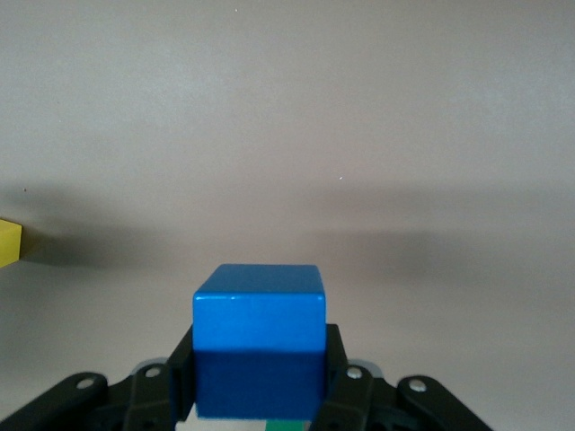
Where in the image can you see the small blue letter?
I don't see the small blue letter anywhere in the frame.

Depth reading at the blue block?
About 13.0 cm

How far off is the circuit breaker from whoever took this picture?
I can't see the circuit breaker here.

